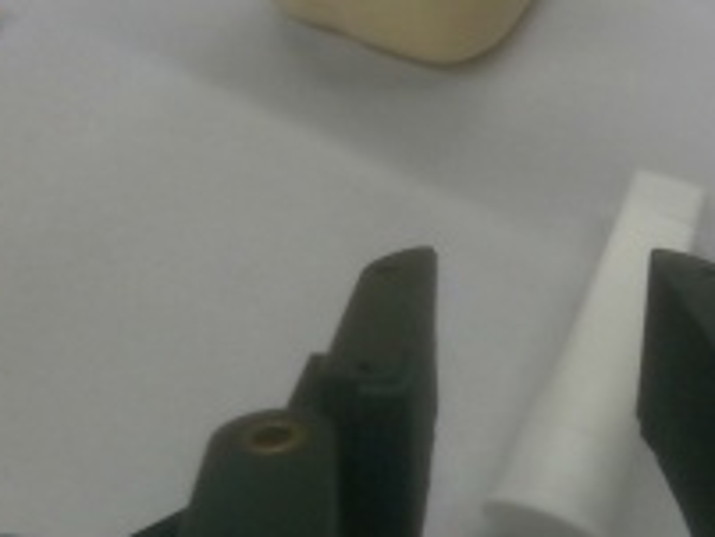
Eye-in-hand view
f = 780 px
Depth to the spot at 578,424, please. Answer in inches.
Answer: 5.7 inches
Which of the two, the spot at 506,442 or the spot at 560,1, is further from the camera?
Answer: The spot at 560,1
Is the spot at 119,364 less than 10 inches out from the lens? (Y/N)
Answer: Y
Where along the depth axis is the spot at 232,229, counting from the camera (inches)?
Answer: 8.4 inches
